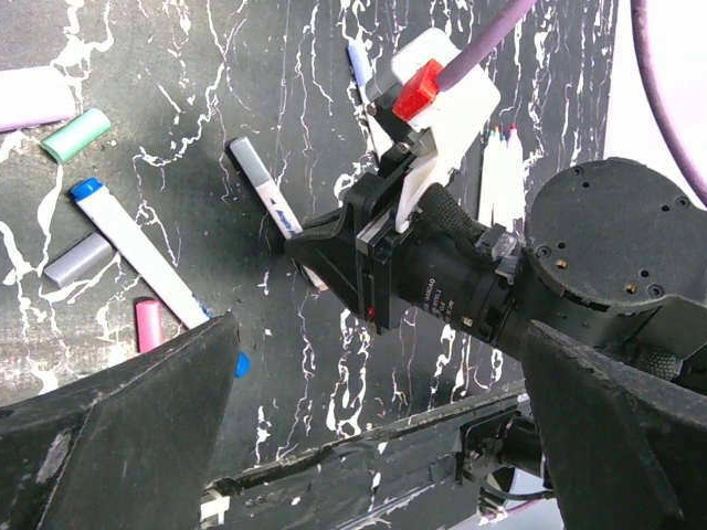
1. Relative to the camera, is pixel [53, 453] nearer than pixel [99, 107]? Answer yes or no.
Yes.
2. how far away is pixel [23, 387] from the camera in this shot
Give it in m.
From where the picture was taken, pixel [23, 387] is about 0.243 m away.
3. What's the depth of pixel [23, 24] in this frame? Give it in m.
The z-distance from the camera to pixel [23, 24] is 0.230 m.
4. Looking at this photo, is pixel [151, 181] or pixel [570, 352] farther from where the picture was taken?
Given pixel [151, 181] and pixel [570, 352], the farther one from the lens is pixel [151, 181].
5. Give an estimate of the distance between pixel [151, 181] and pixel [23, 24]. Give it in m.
distance from pixel [151, 181] to pixel [23, 24] is roughly 0.088 m
